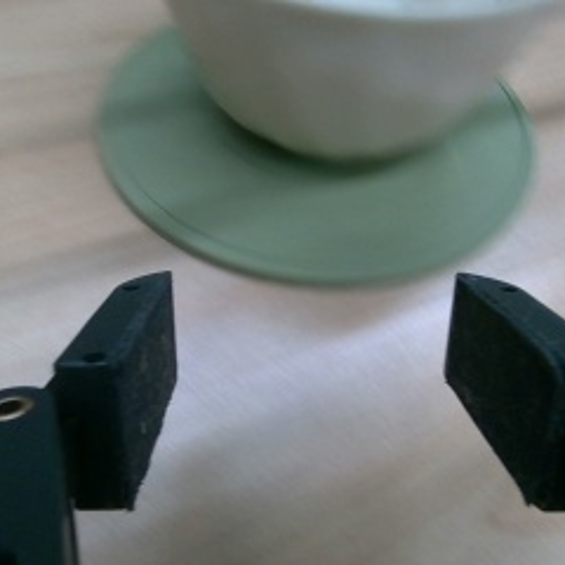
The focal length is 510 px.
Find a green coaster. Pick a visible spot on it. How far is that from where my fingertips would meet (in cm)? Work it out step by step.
Where the fingertips would meet: pixel (305, 316), depth ≈ 11.4 cm
Green coaster: pixel (293, 217), depth ≈ 15.9 cm
Ahead = object depth - fingertip depth = 15.9 - 11.4 = 4.5 cm
Right of the fingertips ≈ 0.0 cm
Down from the fingertips ≈ -2.8 cm
Total distance = √(ahead² + right² + down²) = √(4.5² + 0.0² + (-2.8)²) = 5.3 cm
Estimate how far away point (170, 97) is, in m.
0.190
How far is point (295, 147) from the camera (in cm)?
15.9
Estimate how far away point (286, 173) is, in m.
0.169
